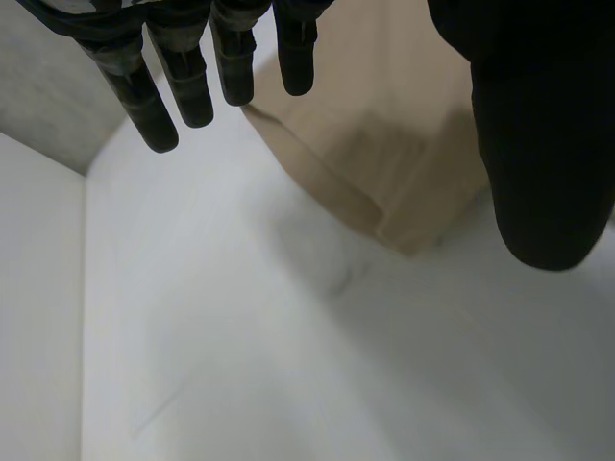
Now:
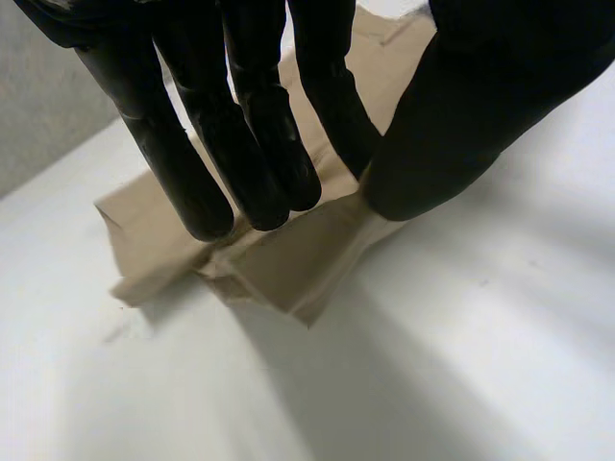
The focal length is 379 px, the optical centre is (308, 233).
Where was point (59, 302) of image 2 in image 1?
[226, 235]
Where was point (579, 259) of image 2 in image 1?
out of view
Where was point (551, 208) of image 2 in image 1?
out of view
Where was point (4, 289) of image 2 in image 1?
[149, 227]
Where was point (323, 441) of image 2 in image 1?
out of view
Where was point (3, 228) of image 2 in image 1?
[127, 159]
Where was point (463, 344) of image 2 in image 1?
out of view
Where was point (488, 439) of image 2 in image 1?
out of view
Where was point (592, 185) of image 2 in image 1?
out of view
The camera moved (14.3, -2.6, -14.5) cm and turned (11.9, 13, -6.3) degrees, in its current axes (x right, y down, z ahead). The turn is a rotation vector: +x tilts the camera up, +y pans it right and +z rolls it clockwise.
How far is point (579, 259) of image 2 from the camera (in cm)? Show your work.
In image 1: out of view, so can't triangulate
Depth by eye ≈ 22.7 cm
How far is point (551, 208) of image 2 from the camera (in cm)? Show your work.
In image 1: out of view, so can't triangulate
Depth by eye ≈ 25.3 cm
